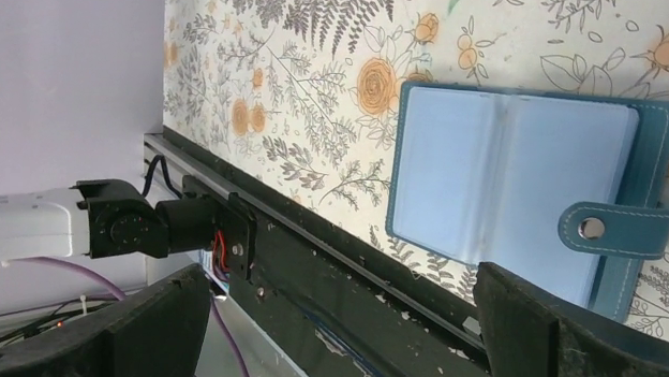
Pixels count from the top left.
Input: So how far away from us is the card holder @ (519, 175) in this picture?
[1] 101.7 centimeters [2] 48.7 centimeters [3] 23.3 centimeters
Output: 3
Input: Looking at the image, how far left or right of the fingertips is the card holder @ (519, 175)?
[1] 8.9 centimeters right [2] 8.9 centimeters left
Output: 1
